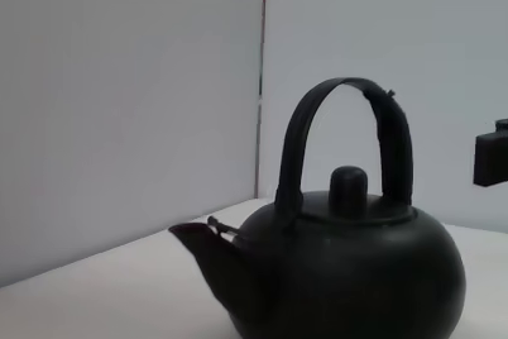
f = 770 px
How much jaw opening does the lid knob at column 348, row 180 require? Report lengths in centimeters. Around 2.0 cm across.
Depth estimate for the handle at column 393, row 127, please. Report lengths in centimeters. 43.2 cm or so.
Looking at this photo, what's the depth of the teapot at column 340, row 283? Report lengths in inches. 14.9 in, roughly.
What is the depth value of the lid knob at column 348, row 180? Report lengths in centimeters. 41.0 cm or so.
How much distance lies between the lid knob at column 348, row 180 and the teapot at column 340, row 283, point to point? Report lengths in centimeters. Straight line: 6.3 cm.
